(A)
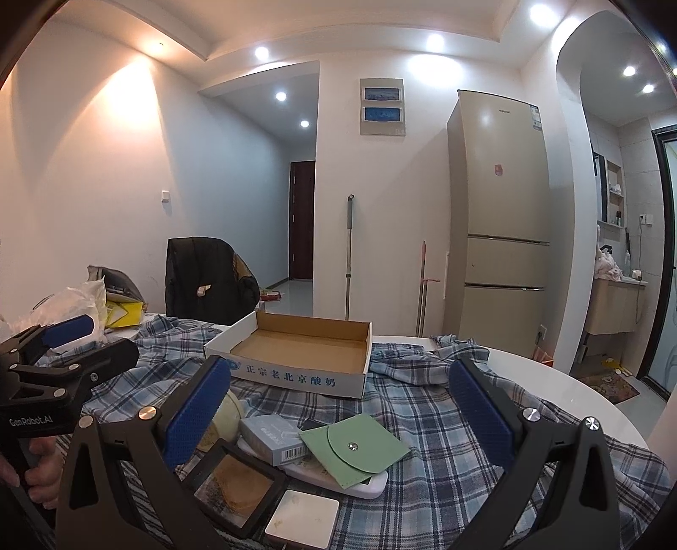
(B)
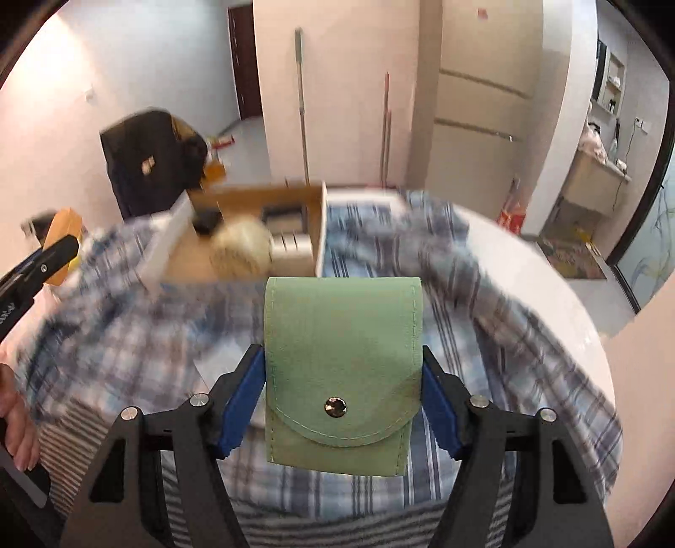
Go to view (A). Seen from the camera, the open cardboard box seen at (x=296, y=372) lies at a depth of 31.9 cm.
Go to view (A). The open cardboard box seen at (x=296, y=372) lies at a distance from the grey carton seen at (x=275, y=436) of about 12.1 cm.
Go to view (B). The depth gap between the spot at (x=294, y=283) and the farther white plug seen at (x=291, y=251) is 16.2 cm.
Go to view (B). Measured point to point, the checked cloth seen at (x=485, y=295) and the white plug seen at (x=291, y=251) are 21.4 cm apart.
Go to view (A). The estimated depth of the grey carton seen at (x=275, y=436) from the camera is 19.9 cm.
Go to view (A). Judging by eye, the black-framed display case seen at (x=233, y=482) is 15.7 cm from the camera.
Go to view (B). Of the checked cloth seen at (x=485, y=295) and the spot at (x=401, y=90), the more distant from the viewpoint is the spot at (x=401, y=90).
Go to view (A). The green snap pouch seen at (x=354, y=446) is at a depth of 20.2 cm.
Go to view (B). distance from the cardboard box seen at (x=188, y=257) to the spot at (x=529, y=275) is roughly 50.8 cm
